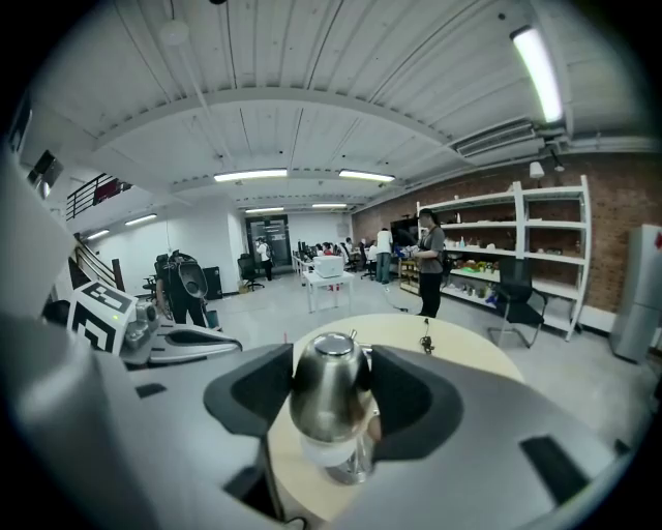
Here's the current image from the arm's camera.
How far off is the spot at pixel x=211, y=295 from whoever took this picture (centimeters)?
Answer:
352.2 centimeters
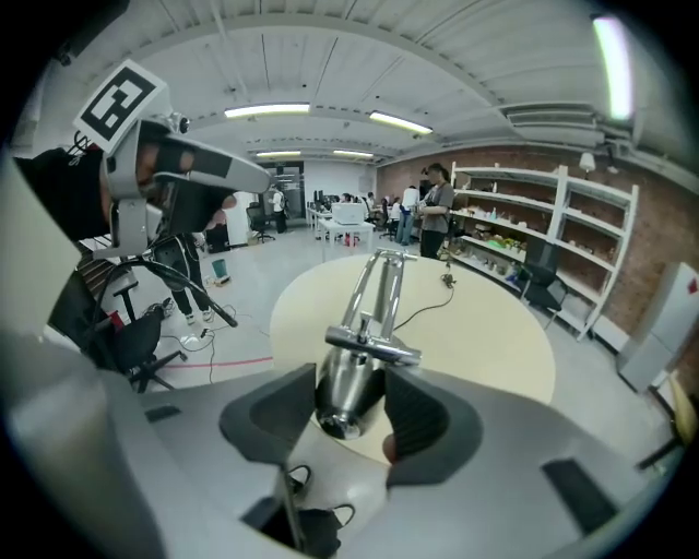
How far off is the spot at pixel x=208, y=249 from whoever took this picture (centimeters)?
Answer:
331.0 centimeters
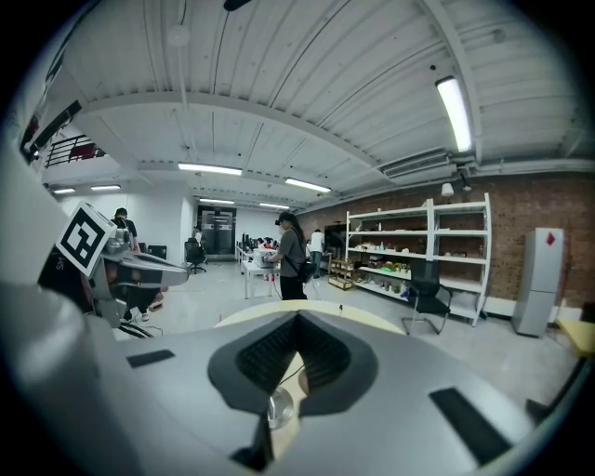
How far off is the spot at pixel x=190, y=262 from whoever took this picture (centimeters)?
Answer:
383.9 centimeters
